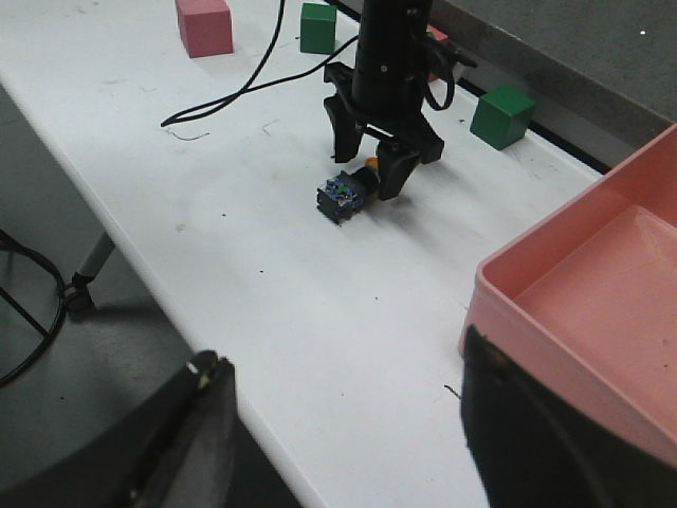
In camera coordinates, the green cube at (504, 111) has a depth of 23.3 inches.
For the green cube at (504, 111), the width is 2.5 inches.
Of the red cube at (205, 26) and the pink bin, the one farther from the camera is the red cube.
